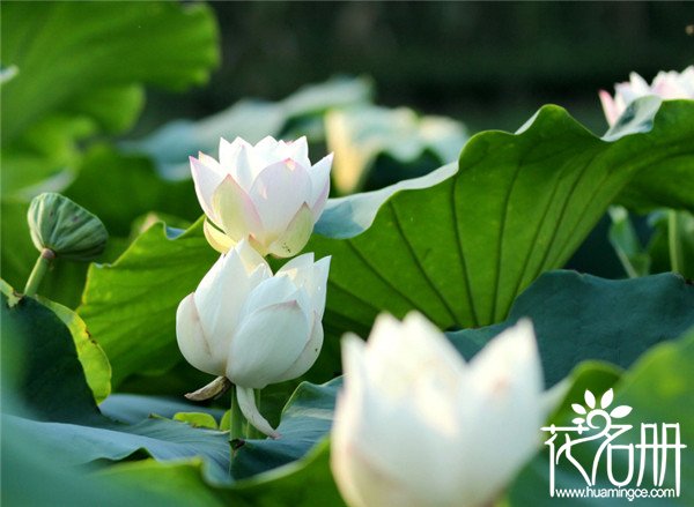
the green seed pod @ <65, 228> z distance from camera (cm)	142.6
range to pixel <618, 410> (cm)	109.0
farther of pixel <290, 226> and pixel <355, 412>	pixel <290, 226>
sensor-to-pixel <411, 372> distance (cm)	97.7
